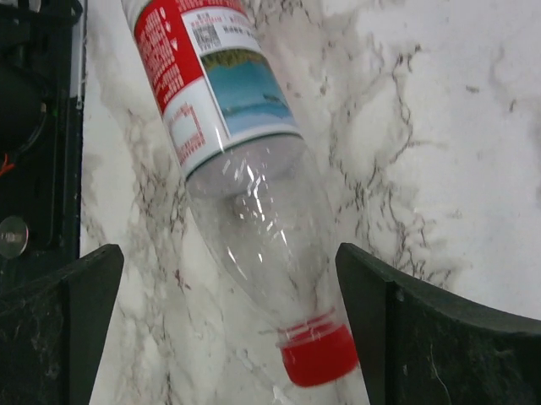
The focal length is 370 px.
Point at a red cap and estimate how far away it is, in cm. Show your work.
Location: (321, 358)
Edges: (311, 329), (328, 381)
Size in the image = √((328 − 311)² + (381 − 329)²) = 55 px
Physical size ≈ 2.1 cm
Depth = focal length × physical size ÷ size in the image = 370 × 2.1 ÷ 55 = 14.1 cm
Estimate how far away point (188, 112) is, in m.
0.163
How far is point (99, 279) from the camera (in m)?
0.125
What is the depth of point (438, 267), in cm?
17.7
